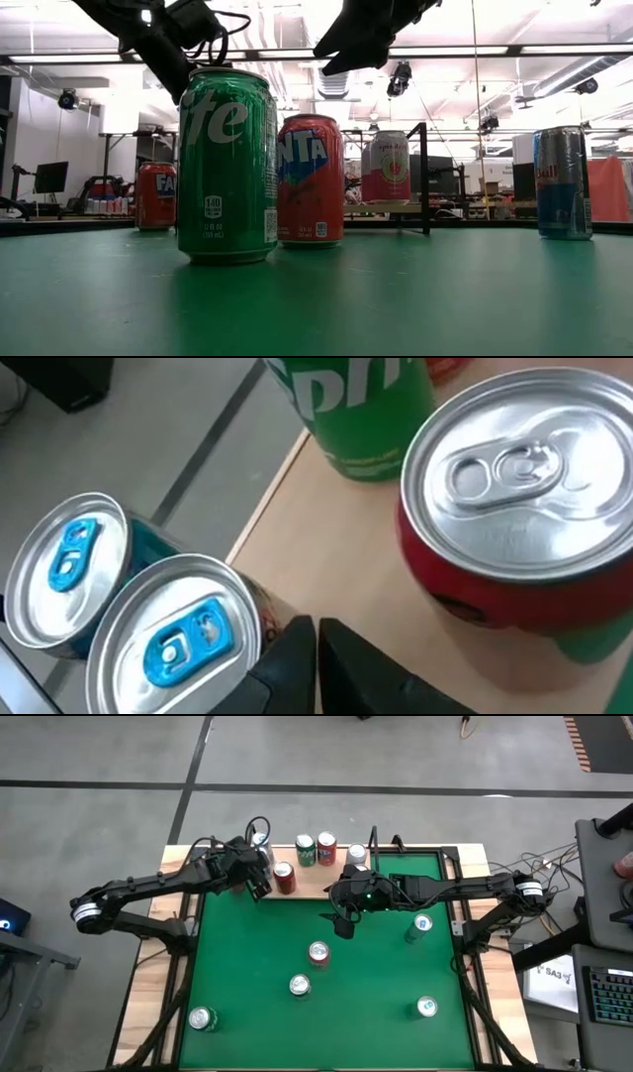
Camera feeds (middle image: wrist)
### The surface at x=10, y=447 and the surface at x=526, y=558: which is further from the camera? Return JSON.
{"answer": "surface at x=10, y=447"}

### Verify: the red can near x=545, y=510 has smaller depth from the camera than the surface at x=57, y=454. Return JSON.
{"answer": true}

### Distance from camera: which is greater, the surface at x=423, y=482 or the surface at x=362, y=402? Return JSON.
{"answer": "surface at x=362, y=402"}

